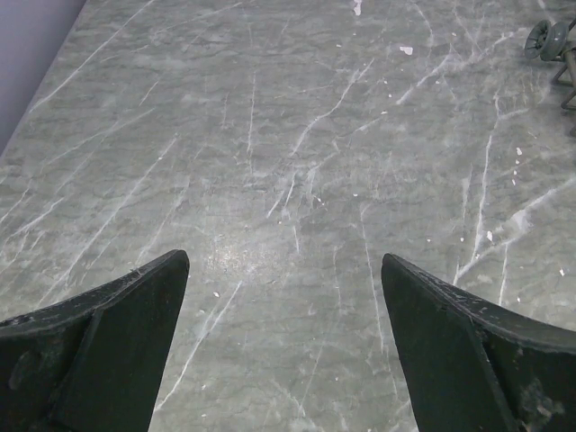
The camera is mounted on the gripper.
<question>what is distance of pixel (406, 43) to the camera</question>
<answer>Around 32.9 cm.</answer>
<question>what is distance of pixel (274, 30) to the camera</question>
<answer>Around 33.9 cm.</answer>
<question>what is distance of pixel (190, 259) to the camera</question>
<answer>Around 23.6 cm.</answer>
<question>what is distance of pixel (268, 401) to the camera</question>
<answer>Around 19.8 cm.</answer>
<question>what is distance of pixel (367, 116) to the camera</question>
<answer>Around 29.0 cm.</answer>
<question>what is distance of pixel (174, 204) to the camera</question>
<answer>Around 25.5 cm.</answer>
